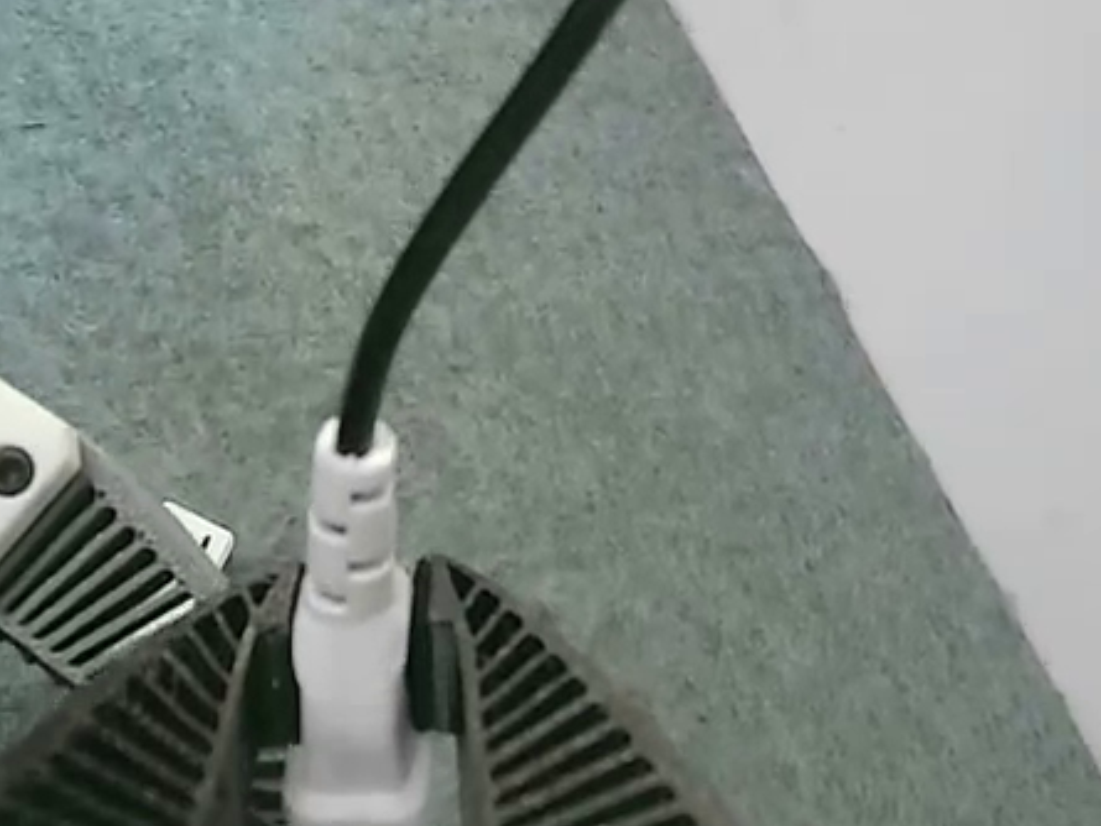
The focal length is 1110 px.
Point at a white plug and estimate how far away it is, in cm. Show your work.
Position in the image: (357, 770)
Endpoints: (292, 631), (406, 636)
Size in pixels = sqrt((406 - 292)^2 + (636 - 631)^2) = 114 px
Physical size ≈ 1.2 cm
Depth = focal length * physical size / size in pixels = 1110 * 1.2 / 114 = 11.7 cm
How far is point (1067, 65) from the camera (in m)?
0.489
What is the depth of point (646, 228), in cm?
57.5
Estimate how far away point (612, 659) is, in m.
0.444
